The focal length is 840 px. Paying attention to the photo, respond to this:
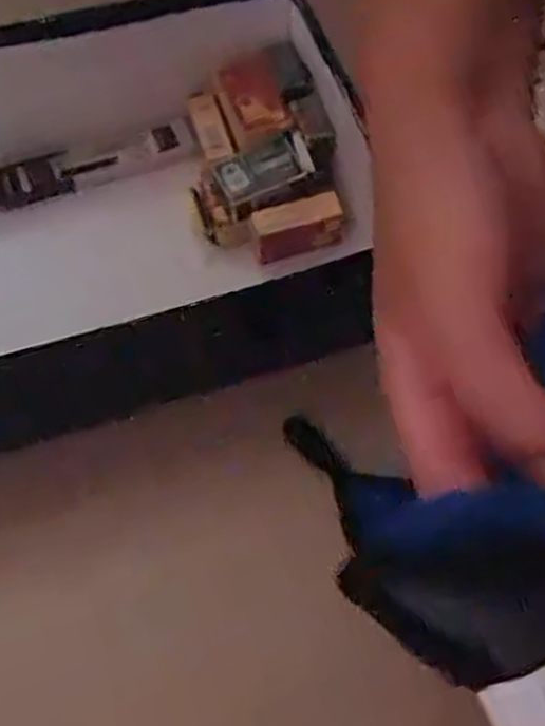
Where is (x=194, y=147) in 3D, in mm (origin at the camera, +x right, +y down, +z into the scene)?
(-45, -128, 499)

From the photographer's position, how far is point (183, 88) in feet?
1.591

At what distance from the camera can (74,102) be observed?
0.475 metres

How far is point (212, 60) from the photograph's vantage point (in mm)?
478

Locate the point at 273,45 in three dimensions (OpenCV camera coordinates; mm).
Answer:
(0, -182, 479)

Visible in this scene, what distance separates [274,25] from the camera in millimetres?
470

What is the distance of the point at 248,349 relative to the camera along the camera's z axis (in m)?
0.372

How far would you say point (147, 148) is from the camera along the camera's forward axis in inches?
19.65

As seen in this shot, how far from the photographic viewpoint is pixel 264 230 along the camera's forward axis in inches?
17.80

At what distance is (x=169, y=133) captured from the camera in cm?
49.9

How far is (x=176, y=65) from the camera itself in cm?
47.5
